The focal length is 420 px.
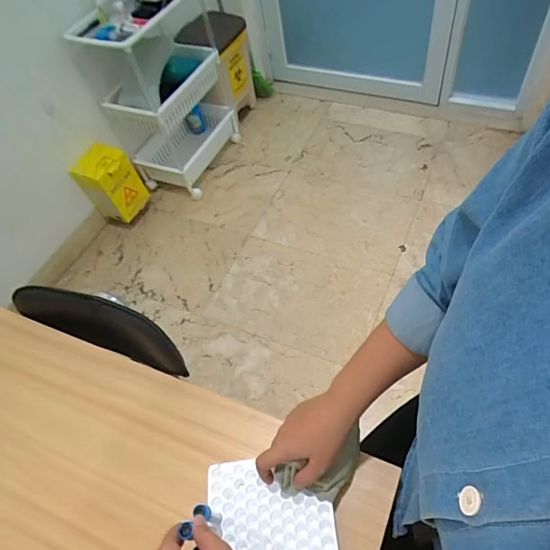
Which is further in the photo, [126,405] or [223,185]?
[223,185]

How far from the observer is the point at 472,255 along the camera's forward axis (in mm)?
258

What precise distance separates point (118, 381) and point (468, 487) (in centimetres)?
52.0

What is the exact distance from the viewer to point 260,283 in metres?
1.57

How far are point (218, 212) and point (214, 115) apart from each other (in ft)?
1.57

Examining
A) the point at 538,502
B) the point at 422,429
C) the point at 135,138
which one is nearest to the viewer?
the point at 538,502

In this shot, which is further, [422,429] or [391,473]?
[391,473]

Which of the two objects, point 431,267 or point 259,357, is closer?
point 431,267

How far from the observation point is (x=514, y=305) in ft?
0.70

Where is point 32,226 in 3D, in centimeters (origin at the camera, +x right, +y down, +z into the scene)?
(-111.4, -22.2, 205.0)

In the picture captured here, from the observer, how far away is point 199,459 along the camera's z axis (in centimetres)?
54.0

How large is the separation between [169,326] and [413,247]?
3.095ft

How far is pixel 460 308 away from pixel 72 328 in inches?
25.18

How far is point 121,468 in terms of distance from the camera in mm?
551

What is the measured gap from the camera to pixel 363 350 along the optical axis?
44.1 cm

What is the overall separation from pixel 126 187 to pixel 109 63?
0.45 meters

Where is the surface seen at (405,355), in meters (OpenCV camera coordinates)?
(0.134, 0.083, 0.416)

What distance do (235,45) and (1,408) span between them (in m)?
1.57

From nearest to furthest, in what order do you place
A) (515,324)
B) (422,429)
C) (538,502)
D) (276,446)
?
(538,502), (515,324), (422,429), (276,446)

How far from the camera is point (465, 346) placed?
0.24m

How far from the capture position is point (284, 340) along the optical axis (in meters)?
1.41

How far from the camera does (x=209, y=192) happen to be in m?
1.83

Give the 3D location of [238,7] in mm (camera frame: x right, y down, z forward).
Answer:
(-158, -1212, 1966)
